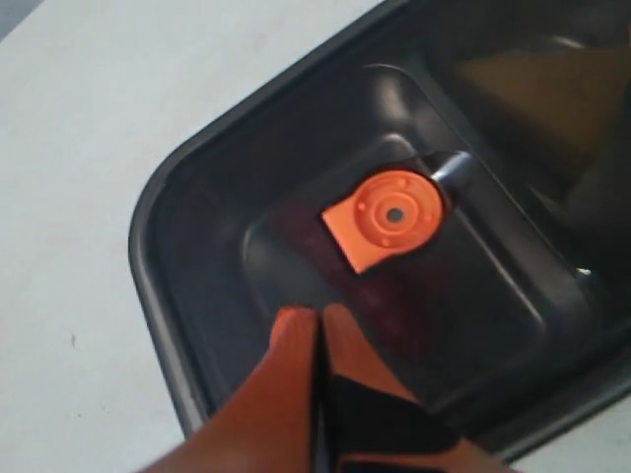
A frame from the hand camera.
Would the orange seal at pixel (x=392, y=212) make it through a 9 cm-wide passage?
Yes.
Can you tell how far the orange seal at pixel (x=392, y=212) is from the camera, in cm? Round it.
16 cm.
